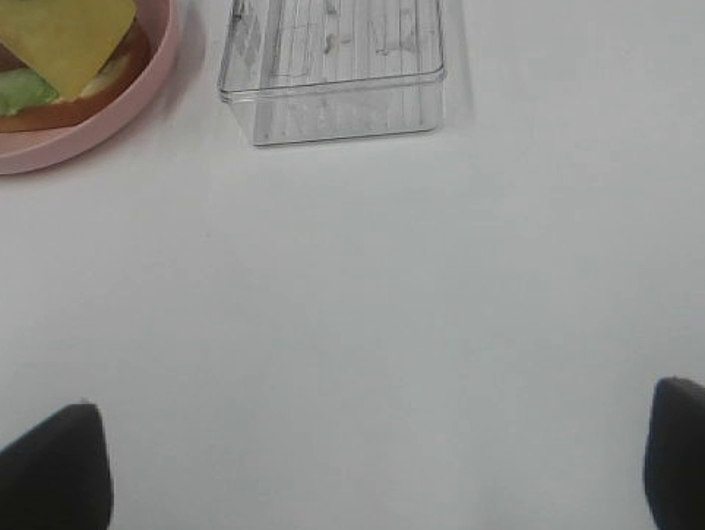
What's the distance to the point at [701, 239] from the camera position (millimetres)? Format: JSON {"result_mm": 370}
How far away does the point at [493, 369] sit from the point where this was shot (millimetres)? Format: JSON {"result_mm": 348}
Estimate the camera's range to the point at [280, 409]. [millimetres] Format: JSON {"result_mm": 354}
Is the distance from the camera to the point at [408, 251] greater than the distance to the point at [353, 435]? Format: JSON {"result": true}
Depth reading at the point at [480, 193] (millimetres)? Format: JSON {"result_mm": 408}
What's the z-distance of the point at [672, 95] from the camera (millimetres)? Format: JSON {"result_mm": 427}
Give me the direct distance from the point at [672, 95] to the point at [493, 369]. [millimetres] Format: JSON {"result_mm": 206}
